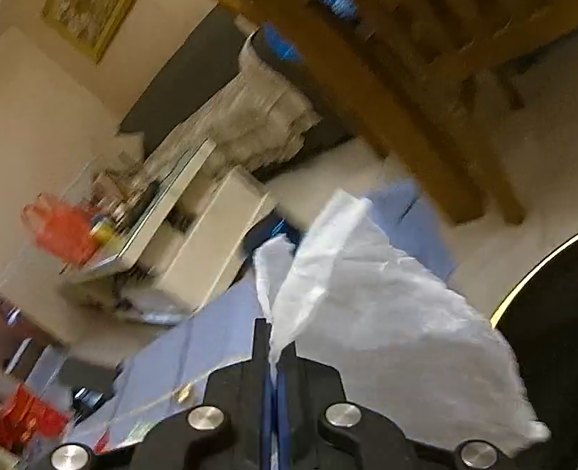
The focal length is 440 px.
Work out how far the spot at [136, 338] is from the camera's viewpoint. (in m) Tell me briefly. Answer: About 2.24 m.
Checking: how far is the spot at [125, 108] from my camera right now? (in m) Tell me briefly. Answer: Around 3.73 m.
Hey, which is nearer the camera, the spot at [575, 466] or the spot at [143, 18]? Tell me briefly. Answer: The spot at [575, 466].
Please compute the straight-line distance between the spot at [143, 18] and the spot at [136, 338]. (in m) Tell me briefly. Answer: Looks like 2.24 m.
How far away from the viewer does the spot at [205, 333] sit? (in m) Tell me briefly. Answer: Approximately 0.50 m.
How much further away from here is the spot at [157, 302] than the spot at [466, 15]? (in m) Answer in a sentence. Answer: Depth difference is 1.14 m.
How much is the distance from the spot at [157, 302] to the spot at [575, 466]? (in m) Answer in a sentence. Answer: They're about 1.61 m apart.
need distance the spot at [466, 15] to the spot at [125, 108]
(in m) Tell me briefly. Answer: Approximately 3.73 m.
